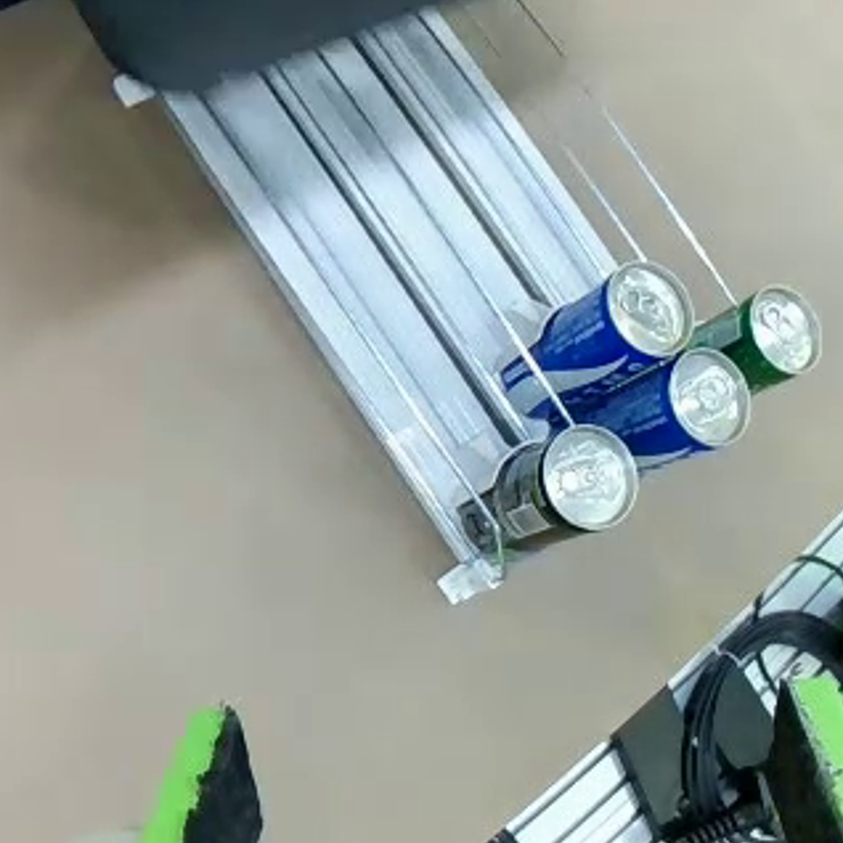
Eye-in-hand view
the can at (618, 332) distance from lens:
47 centimeters
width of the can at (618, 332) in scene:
5 centimeters
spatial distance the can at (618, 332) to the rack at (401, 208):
19 centimeters
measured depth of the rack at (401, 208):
59 centimeters
